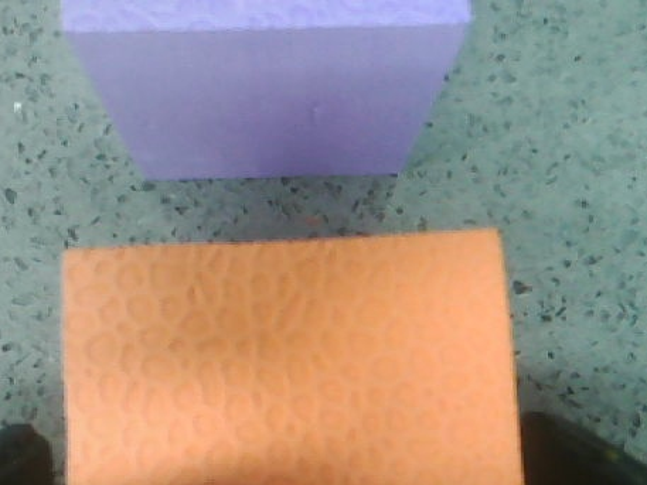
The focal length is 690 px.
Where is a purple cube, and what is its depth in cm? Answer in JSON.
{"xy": [218, 88], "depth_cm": 11.6}
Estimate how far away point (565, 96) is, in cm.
16.3
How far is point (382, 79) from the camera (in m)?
0.115
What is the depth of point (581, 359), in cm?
15.1
